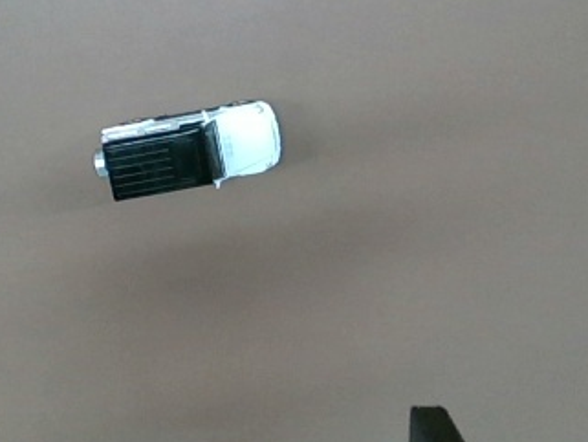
1. Check which of point <152, 76> and point <125, 431> is farther from the camera. Return JSON.
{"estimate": "point <125, 431>"}
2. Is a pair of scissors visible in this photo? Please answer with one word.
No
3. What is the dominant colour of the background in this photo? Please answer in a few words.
Greyish brown
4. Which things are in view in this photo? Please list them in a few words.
White and black toy vehicle, black object at bottom edge, plain surface
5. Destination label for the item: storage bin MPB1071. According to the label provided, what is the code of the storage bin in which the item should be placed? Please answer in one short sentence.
The item should be placed in storage bin MPB1071.
6. Work out how far point <521, 136> is from the camera's viewpoint. In millimetres, please. Return JSON.
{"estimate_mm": 547}
7. Please report the distance between the lens and point <350, 362>. In millimetres, please. Return JSON.
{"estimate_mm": 593}
8. Report the depth value at the jeep near <189, 156>. In millimetres, please. Return JSON.
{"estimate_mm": 461}
